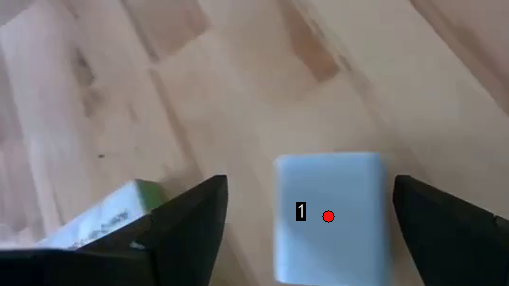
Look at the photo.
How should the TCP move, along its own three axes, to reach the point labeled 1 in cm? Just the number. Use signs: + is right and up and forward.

(0.3, -0.5, -0.9)

